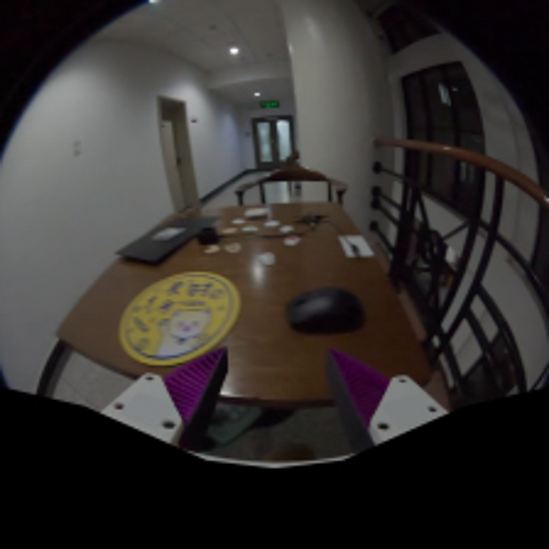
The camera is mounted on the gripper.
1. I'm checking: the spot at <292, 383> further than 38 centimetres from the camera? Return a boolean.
false
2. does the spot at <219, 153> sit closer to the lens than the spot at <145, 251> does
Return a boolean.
false
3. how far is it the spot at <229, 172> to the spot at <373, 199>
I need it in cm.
459.7
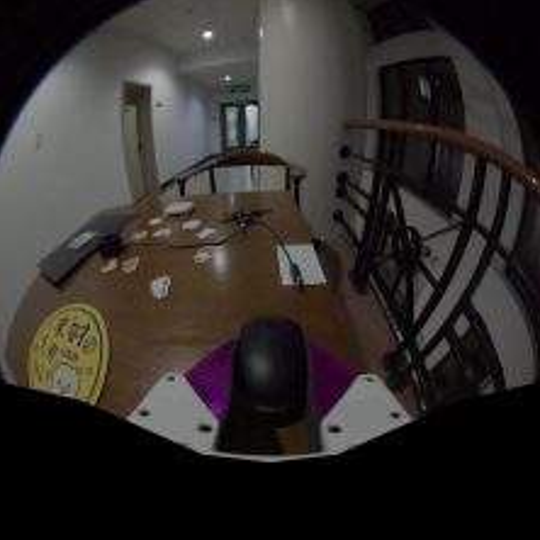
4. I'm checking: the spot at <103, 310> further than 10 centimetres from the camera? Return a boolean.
true
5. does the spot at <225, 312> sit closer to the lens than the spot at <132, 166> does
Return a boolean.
true
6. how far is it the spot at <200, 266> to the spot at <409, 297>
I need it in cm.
73.2
